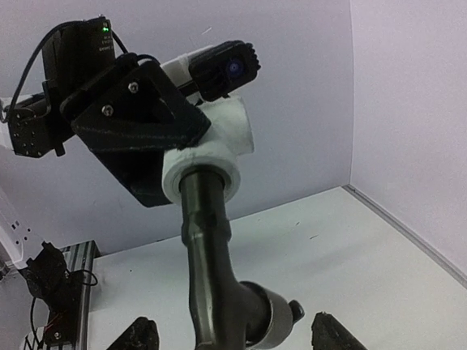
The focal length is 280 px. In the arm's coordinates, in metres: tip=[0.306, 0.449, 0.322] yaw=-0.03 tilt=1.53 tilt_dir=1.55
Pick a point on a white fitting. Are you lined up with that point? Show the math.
White fitting: pixel (229, 139)
Where the gripper would land if lowered vertically: (239, 330)
Offset right in the picture ≈ 0.001 m
Offset up in the picture ≈ 0.073 m
Picture right, in the arm's axes = (cos(yaw), sin(yaw)) = (cos(-0.03), sin(-0.03)) = (1.000, -0.030)
Picture up, in the arm's axes = (-sin(yaw), cos(yaw)) = (0.030, 1.000)
Move = offset right × picture right + offset up × picture up = 0.001 × (1.000, -0.030) + 0.073 × (0.030, 1.000) = (0.003, 0.073) m
New position = tip + move = (0.306, 0.449) + (0.003, 0.073) = (0.309, 0.522) m
Distance to move = √(0.003² + 0.073²) = 0.073 m
Lined up (within 0.02 m)? 0.073 ≥ 0.02, so no
